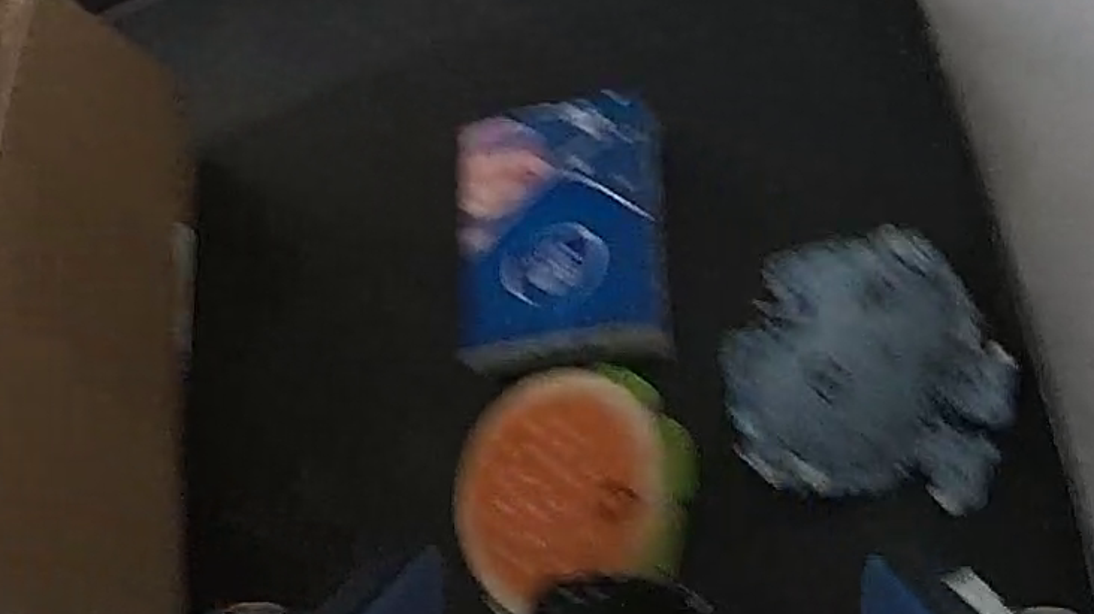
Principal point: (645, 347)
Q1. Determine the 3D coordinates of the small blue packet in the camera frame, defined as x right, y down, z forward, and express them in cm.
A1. -2.3, -2.6, 27.3

